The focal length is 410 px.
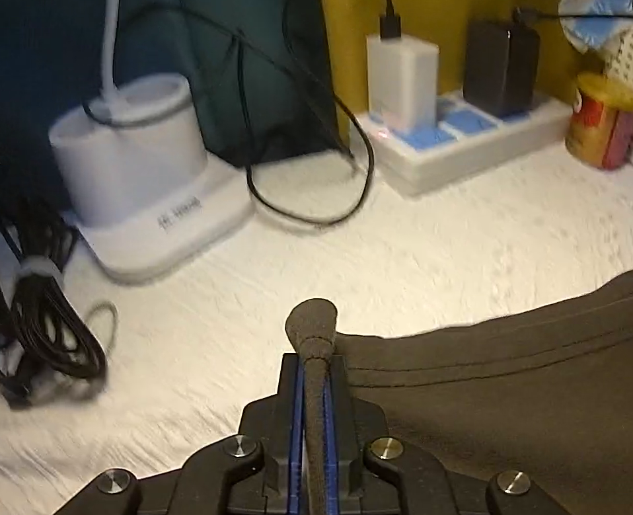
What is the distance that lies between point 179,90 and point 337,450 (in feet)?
0.69

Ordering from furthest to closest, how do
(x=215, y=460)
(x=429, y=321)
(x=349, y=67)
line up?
(x=349, y=67) → (x=429, y=321) → (x=215, y=460)

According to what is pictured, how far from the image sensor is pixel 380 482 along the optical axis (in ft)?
0.23

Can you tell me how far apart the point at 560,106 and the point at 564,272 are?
174mm

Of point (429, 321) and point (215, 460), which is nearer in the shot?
point (215, 460)

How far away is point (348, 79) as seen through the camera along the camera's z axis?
9.76 inches

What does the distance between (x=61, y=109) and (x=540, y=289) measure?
28.7 cm

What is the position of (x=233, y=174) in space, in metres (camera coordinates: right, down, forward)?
(-0.052, -0.052, 0.246)

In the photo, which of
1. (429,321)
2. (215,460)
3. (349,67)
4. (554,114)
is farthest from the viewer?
(554,114)

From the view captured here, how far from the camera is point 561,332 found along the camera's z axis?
0.13 metres

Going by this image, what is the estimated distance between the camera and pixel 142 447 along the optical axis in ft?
0.45

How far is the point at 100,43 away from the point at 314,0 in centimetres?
12.9

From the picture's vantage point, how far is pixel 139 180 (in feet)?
0.69

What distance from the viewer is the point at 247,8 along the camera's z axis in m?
0.21

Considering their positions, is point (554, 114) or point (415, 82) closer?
point (415, 82)

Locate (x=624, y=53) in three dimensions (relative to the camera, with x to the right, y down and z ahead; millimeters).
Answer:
(246, -164, 223)

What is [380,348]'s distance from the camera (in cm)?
15.7

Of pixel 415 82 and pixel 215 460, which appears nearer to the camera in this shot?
pixel 215 460

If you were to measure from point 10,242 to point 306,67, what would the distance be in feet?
0.75

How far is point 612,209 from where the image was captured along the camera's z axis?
0.22 m

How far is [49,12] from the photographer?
153 mm

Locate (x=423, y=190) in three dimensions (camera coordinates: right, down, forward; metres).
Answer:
(0.065, -0.041, 0.238)

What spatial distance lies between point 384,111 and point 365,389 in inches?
7.01
